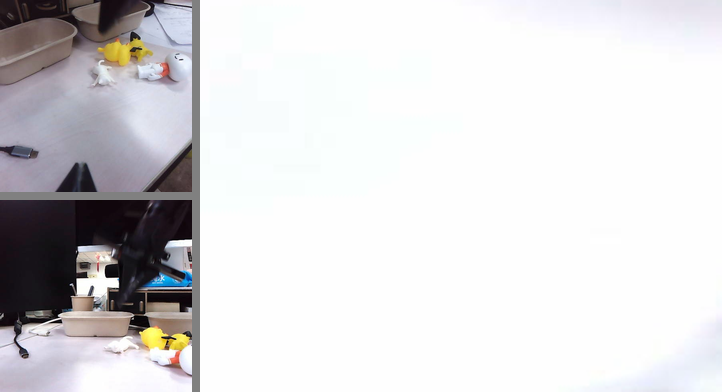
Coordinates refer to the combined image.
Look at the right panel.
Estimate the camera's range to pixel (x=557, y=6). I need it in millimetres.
Around 179 mm
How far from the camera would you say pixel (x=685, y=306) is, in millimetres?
Around 169 mm
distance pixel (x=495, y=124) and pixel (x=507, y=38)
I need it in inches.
Around 0.7 in
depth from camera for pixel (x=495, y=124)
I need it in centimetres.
Around 18.7 cm
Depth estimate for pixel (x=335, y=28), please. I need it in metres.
Around 0.205 m
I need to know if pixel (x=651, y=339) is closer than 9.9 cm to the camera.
No
